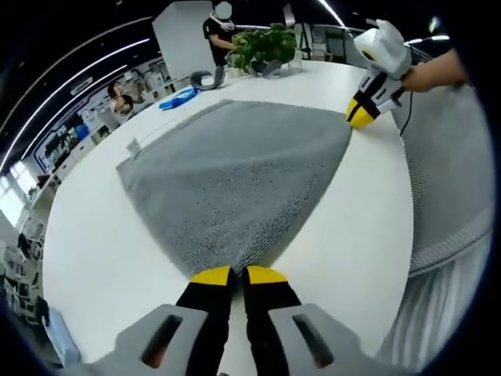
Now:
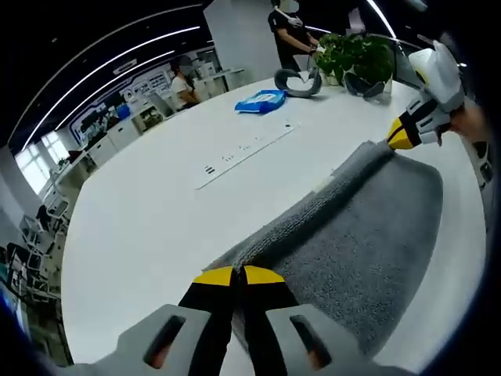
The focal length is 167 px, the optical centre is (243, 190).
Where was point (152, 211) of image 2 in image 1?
[102, 171]
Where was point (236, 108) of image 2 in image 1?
[160, 107]
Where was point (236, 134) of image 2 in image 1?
[154, 122]
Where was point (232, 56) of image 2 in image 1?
[178, 64]
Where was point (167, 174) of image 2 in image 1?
[112, 154]
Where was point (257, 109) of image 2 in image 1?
[171, 104]
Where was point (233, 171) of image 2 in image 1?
[144, 139]
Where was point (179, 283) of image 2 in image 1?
[107, 190]
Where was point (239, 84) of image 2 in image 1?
hidden
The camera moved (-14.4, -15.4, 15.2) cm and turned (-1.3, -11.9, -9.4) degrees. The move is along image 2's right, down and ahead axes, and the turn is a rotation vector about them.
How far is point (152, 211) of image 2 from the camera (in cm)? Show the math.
In image 1: (102, 171)
Lens distortion: too large to triangulate
Estimated depth ≈ 25.6 cm
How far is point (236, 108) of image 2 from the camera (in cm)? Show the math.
In image 1: (160, 107)
Lens distortion: too large to triangulate
Estimated depth ≈ 47.3 cm
